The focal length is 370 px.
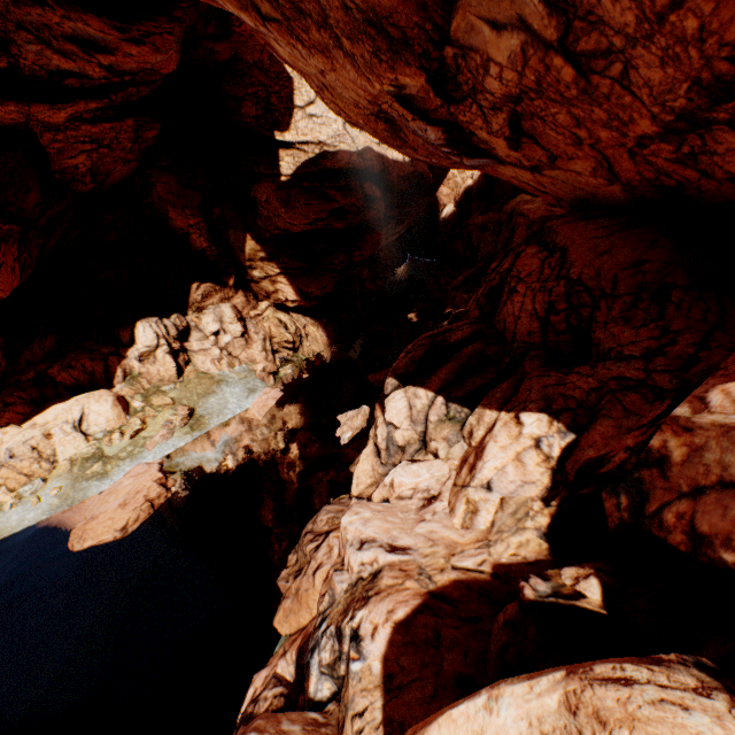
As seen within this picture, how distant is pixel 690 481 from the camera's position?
13.3ft

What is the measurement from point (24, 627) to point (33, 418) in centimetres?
1293

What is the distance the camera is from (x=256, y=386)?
2677 centimetres

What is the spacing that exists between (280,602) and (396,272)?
1961 inches

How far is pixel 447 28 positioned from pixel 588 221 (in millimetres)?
5969

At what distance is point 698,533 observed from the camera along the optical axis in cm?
354

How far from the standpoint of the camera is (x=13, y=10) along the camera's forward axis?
1334 centimetres

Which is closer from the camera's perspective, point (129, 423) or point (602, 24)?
point (602, 24)

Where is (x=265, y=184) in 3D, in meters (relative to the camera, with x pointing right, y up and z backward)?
(-7.29, 13.14, -26.36)

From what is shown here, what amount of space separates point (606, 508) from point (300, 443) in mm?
16129

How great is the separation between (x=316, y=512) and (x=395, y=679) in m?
10.6

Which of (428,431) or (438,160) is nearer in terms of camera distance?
(428,431)

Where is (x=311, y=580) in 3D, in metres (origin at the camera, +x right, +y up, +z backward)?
(-1.63, -6.22, -10.73)

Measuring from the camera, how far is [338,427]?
20453 mm

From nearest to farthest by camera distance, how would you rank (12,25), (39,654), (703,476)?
(703,476) → (39,654) → (12,25)

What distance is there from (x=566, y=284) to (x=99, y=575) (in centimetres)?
1918

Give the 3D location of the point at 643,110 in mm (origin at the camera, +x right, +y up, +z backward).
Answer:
(4674, 4343, -6219)

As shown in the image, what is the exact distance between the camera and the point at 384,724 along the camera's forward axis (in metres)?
4.53

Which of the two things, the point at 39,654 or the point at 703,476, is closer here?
the point at 703,476

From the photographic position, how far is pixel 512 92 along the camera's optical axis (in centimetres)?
789

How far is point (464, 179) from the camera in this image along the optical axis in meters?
54.3

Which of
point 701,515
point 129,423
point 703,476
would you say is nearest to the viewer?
point 701,515

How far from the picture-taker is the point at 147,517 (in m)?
16.8
